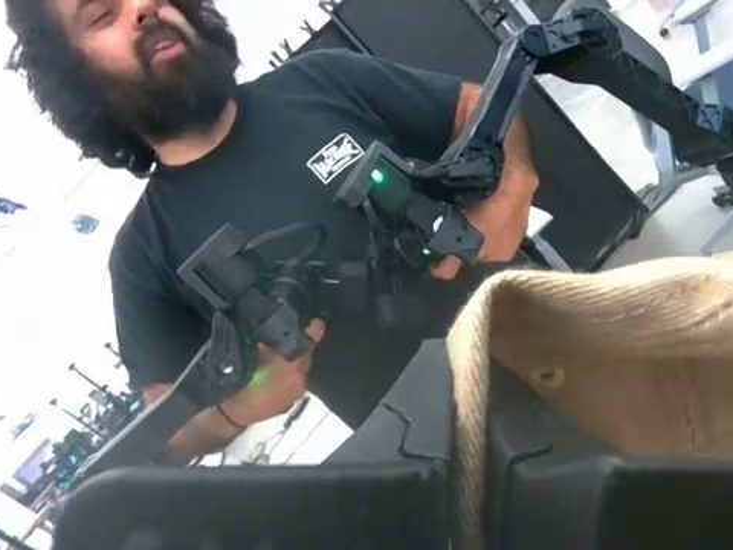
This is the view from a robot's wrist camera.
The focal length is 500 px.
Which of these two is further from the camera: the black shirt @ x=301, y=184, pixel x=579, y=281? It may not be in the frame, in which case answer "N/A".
black shirt @ x=301, y=184
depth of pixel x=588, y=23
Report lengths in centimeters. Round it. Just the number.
56
